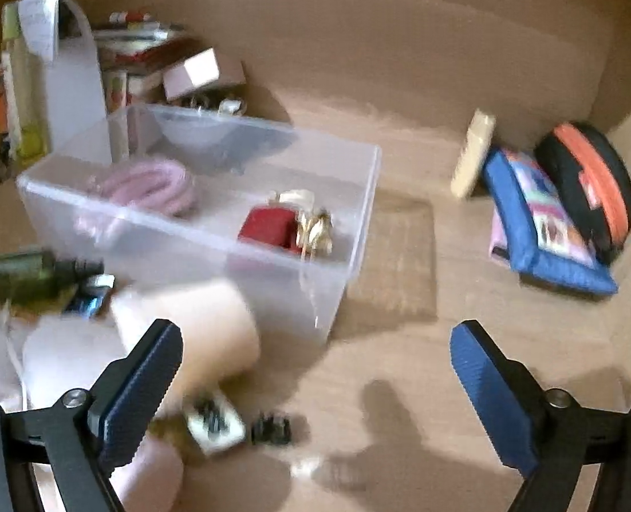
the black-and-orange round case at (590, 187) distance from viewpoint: 23.4 centimetres.
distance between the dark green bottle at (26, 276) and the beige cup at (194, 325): 14.5 centimetres.
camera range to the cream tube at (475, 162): 34.3 centimetres.
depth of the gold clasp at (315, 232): 26.8 centimetres.
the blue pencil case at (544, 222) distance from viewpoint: 25.4 centimetres.
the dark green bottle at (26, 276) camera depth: 18.4 centimetres.
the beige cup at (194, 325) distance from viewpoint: 16.0 centimetres.
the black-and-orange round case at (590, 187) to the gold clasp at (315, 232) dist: 24.2 centimetres.
